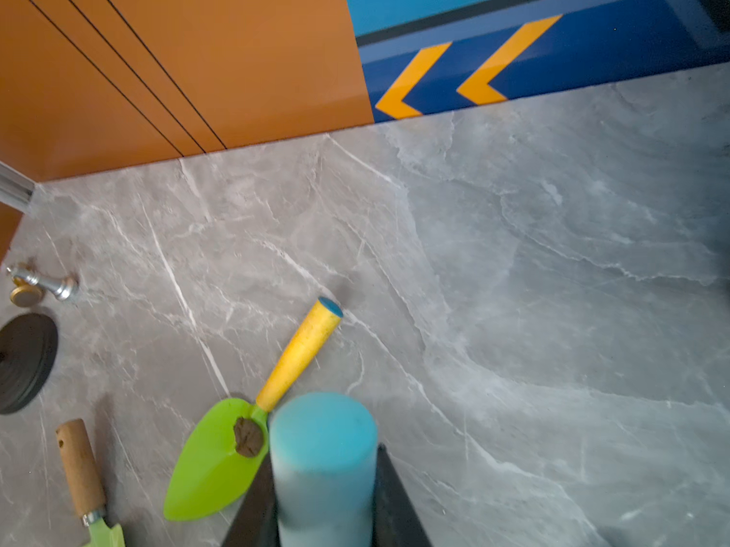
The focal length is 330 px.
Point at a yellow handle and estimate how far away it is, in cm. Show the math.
Pixel: (323, 319)
Endpoints: (260, 407), (334, 302)
Size in pixels = √((334 - 260)² + (407 - 302)²) = 128 px
True size ≈ 10.3 cm
Distance = focal length × true size / size in pixels = 330 × 10.3 / 128 = 26.6 cm
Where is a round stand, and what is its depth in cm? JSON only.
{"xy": [10, 383], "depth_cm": 37.6}
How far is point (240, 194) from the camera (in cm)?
38.1
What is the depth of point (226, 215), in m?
0.377
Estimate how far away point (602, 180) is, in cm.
25.8
